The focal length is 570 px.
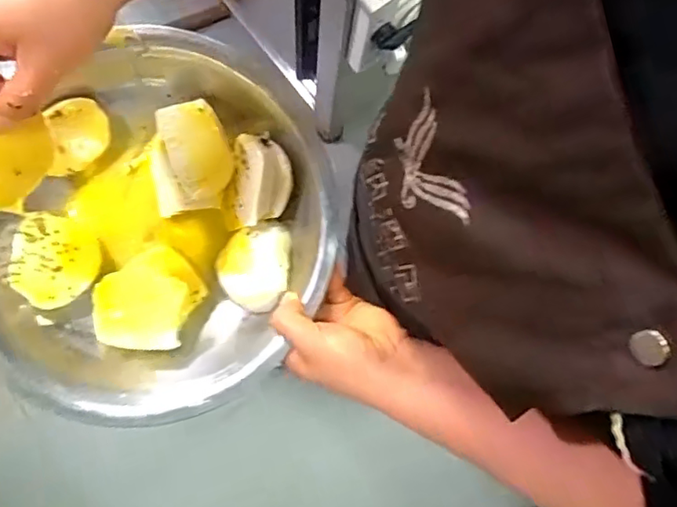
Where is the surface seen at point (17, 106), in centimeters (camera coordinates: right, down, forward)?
(-17.4, -7.9, 29.1)

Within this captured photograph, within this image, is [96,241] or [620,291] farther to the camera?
[96,241]

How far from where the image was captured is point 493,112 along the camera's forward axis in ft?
0.813

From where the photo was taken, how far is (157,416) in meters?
0.410

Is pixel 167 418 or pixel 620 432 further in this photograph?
pixel 167 418

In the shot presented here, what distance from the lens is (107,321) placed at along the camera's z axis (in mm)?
435

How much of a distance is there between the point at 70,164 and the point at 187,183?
0.096 meters

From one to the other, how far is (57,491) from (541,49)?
166.7 cm

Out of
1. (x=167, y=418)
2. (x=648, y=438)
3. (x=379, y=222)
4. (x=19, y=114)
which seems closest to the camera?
(x=648, y=438)

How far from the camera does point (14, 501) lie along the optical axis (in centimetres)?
145.5

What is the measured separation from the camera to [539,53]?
0.222 meters

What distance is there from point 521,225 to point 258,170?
0.226 metres

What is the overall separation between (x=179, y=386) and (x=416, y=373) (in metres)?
0.176

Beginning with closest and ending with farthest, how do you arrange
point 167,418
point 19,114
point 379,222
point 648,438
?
point 648,438
point 19,114
point 379,222
point 167,418

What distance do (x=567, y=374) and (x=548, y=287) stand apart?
34 mm

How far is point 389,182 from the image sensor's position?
33.2 cm

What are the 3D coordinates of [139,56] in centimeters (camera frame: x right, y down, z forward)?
(-15.1, -14.9, 40.8)

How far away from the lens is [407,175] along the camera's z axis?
31.7 cm

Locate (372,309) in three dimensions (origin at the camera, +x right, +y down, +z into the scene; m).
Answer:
(0.024, 0.040, 0.426)

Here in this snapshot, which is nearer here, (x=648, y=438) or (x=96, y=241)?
(x=648, y=438)

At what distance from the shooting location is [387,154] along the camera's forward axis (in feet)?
1.079

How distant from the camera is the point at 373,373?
0.387m

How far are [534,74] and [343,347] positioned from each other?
0.229 m
